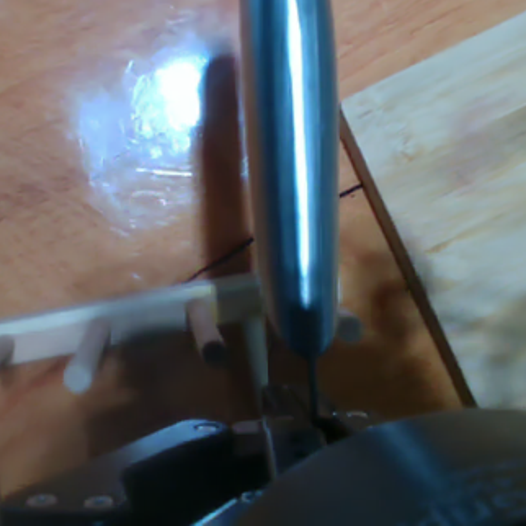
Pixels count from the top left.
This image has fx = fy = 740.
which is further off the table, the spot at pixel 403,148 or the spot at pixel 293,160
The spot at pixel 293,160.
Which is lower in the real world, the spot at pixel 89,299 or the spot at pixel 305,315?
The spot at pixel 89,299.
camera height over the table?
0.334 m.
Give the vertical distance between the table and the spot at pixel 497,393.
0.018 m.
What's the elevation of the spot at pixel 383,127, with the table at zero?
0.018 m.
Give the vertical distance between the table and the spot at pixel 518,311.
0.018 m.
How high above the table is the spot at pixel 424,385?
0.000 m.
